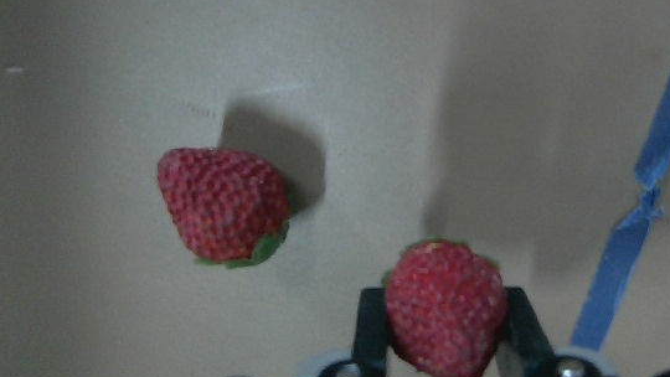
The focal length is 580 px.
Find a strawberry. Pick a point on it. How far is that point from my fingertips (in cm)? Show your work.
Where the fingertips would meet: pixel (442, 324), depth ≈ 16.0 cm
Strawberry: pixel (444, 289), depth ≈ 13.7 cm
Ahead = object depth − fingertip depth = 13.7 − 16.0 = -2.3 cm
Right of the fingertips ≈ -0.1 cm
Down from the fingertips ≈ -1.7 cm
Straight-line distance = √(ahead² + right² + down²) = √((-2.3)² + (-0.1)² + (-1.7)²) = 2.9 cm
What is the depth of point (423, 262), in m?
0.143
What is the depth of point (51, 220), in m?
0.190
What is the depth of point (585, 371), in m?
0.112
